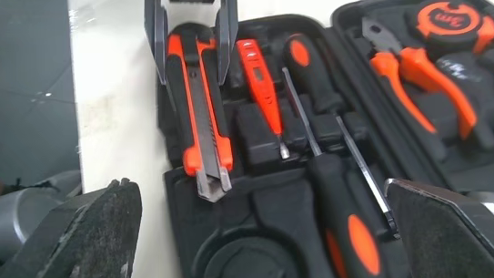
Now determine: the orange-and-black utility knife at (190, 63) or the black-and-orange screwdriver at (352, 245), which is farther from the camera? Farther: the orange-and-black utility knife
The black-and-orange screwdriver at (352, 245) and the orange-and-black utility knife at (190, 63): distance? They're about 160 mm apart.
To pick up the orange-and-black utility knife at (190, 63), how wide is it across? I'd put it at 30 mm.
